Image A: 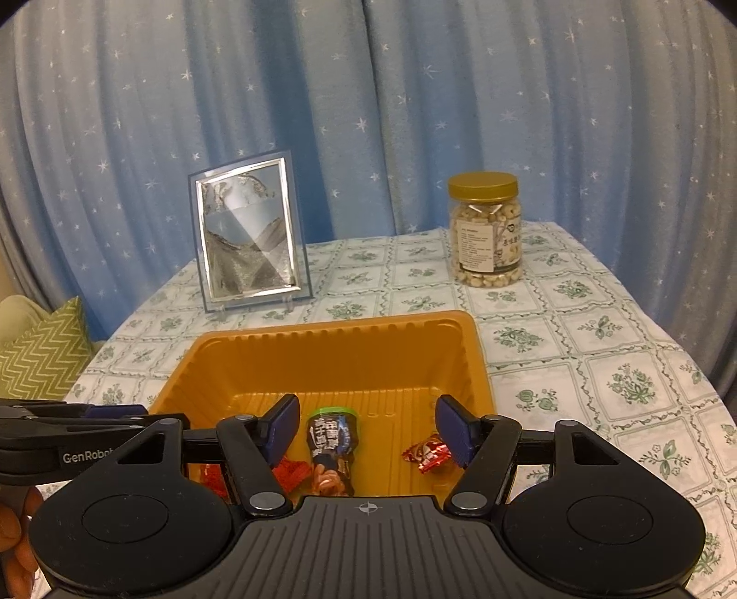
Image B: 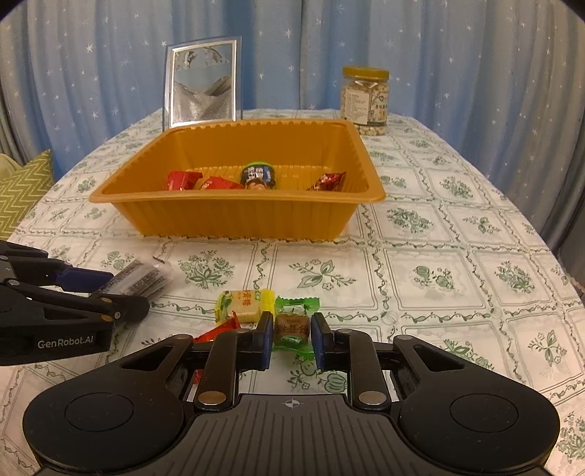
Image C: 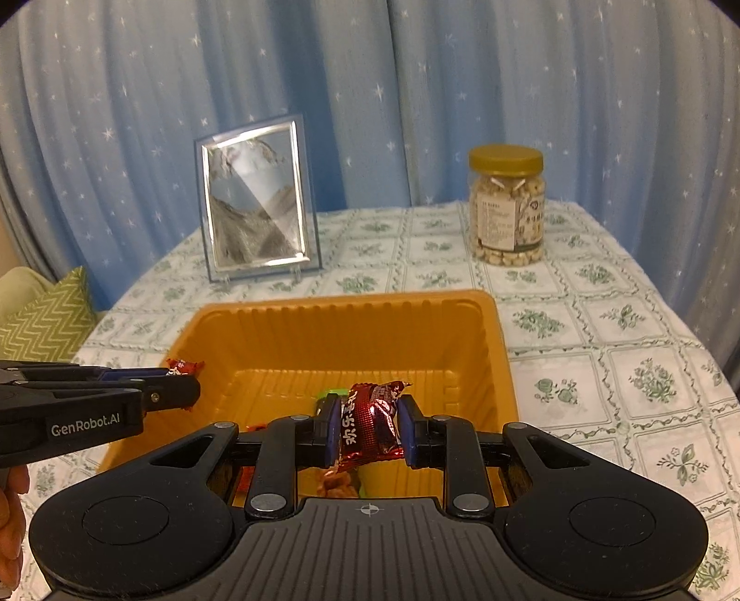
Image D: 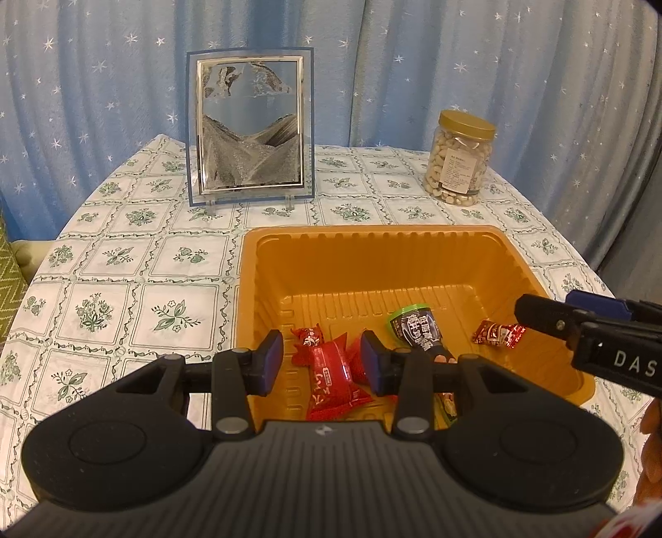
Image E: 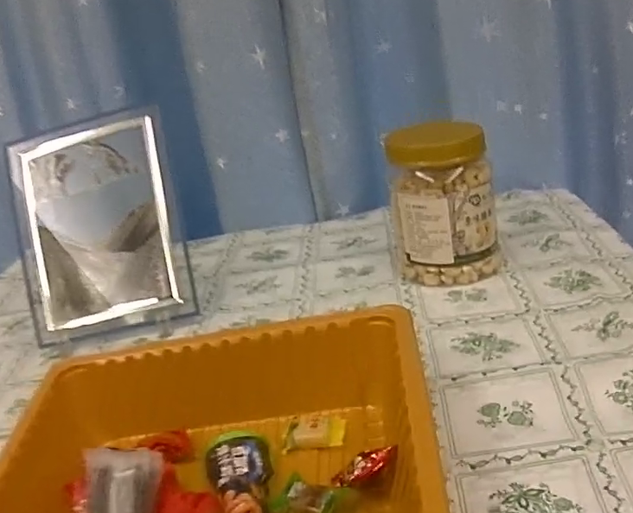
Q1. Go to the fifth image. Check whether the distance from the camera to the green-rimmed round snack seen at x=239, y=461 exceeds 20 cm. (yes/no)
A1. yes

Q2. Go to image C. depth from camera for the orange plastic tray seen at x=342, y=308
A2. Roughly 28.3 cm from the viewpoint.

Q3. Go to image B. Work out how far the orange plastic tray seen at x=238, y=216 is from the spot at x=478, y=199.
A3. Roughly 33.1 cm.

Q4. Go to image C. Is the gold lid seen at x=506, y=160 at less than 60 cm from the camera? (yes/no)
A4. yes

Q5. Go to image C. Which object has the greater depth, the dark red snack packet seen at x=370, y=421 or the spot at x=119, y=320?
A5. My answer is the spot at x=119, y=320.

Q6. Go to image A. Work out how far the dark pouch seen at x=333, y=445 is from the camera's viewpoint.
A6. Around 25.4 cm.

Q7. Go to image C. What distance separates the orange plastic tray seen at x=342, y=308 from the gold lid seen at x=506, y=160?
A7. About 25.2 cm apart.

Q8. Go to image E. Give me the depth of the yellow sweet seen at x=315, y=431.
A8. Close to 42.2 cm.

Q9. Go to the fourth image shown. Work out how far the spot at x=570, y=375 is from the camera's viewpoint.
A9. Maybe 18.4 cm.

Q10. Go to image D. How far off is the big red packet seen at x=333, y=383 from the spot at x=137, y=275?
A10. They're about 24.4 cm apart.

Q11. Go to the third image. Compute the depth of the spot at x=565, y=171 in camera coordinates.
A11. 54.3 cm or so.

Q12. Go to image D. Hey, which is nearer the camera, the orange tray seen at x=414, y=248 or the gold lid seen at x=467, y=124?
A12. The orange tray, by the look of it.

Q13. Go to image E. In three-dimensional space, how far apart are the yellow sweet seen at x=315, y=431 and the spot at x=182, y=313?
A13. approx 24.1 cm

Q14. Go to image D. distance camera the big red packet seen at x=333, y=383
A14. It's 20.8 cm away.

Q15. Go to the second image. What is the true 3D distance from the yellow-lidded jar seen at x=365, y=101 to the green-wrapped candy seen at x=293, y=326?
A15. ~47.4 cm

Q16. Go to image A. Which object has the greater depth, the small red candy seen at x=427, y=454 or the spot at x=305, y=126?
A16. The spot at x=305, y=126 sits farther back.

